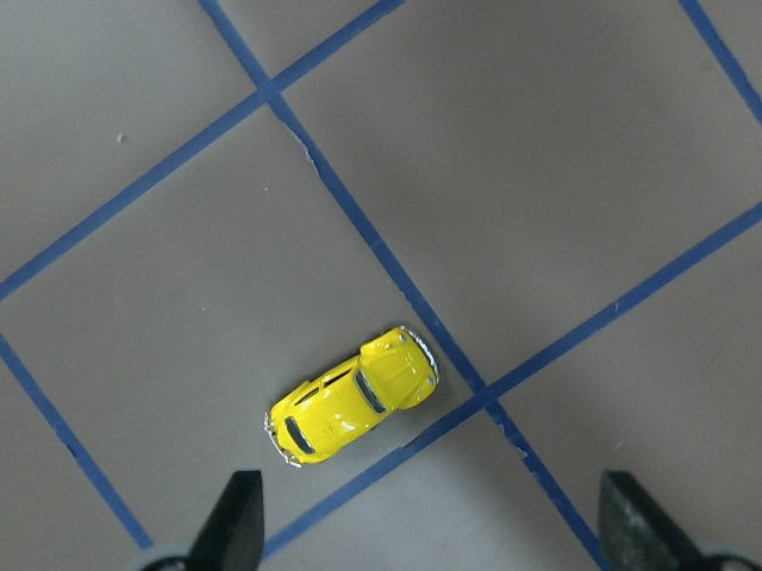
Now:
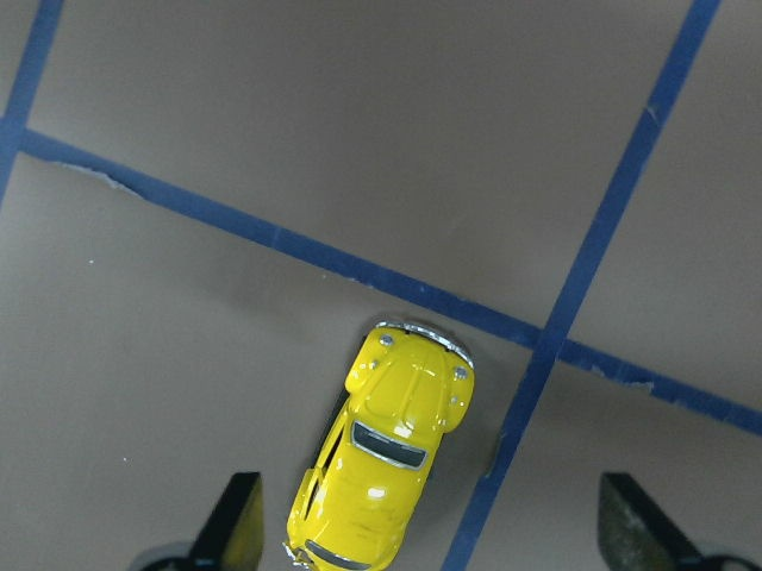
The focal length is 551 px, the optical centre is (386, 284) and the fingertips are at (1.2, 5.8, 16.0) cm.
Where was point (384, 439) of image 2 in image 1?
[369, 388]
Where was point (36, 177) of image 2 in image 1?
[266, 122]
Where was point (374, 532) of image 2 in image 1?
[333, 433]
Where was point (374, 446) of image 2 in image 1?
[363, 388]
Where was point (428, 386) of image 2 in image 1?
[409, 376]
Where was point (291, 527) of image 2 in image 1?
[278, 407]
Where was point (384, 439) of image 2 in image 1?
[369, 388]
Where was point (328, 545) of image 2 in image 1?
[302, 425]
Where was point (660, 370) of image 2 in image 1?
[536, 449]
